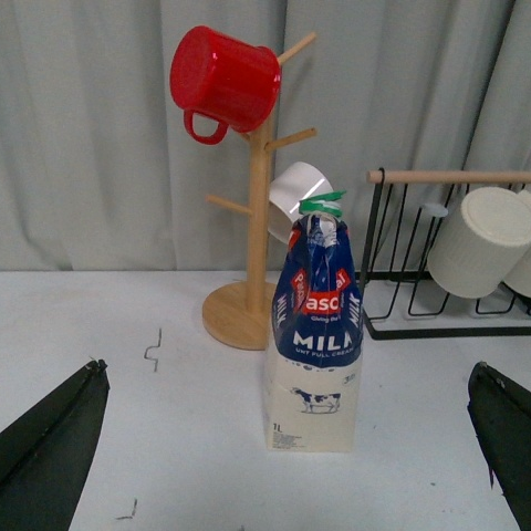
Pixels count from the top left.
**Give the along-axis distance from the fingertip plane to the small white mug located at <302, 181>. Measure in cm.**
roughly 37.8 centimetres

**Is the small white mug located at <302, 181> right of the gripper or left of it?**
right

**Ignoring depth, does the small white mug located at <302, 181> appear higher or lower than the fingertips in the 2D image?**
higher

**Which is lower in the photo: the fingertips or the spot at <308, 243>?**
the fingertips

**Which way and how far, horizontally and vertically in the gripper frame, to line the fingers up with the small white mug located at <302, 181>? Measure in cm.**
right: 5.8 centimetres, then down: 8.3 centimetres

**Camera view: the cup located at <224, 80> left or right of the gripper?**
left

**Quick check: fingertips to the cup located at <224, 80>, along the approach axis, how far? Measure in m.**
roughly 0.288 metres

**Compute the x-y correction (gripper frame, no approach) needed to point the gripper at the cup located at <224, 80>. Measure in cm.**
left: 2.1 centimetres, then up: 2.8 centimetres

